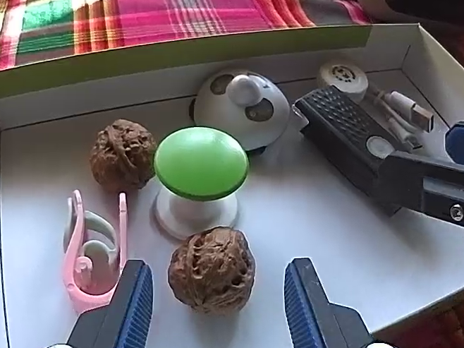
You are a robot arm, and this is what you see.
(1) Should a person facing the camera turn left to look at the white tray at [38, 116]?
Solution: no
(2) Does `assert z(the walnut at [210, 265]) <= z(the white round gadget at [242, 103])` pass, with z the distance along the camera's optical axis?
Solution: yes
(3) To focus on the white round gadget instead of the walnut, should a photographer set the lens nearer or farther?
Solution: farther
